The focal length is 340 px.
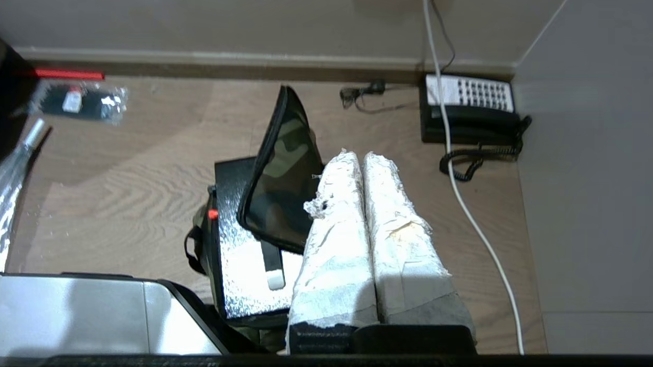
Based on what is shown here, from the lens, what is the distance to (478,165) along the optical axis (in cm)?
73.8

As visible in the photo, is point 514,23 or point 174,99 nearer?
point 514,23

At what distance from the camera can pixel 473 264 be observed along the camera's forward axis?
67.0 cm

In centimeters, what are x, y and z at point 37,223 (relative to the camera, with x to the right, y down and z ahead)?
(-61.6, 8.6, 72.0)

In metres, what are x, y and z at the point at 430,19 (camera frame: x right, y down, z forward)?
(0.205, -0.323, 0.656)

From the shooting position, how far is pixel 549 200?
63.1 centimetres

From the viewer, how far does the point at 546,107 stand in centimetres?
64.7

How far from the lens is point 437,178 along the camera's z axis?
0.739 m

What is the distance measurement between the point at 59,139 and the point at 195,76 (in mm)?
346

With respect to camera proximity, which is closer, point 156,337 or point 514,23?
point 156,337

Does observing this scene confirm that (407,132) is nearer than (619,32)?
No

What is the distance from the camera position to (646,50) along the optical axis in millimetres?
433

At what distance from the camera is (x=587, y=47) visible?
54.0 cm

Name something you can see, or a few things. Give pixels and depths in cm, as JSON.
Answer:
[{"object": "case", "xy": [246, 246], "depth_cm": 53.6}, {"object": "bag", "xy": [280, 204], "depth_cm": 52.2}]

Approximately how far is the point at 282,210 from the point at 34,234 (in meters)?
0.584

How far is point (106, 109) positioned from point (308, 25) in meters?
0.528

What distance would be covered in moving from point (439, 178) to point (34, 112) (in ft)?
3.170

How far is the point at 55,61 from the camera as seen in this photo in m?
0.811
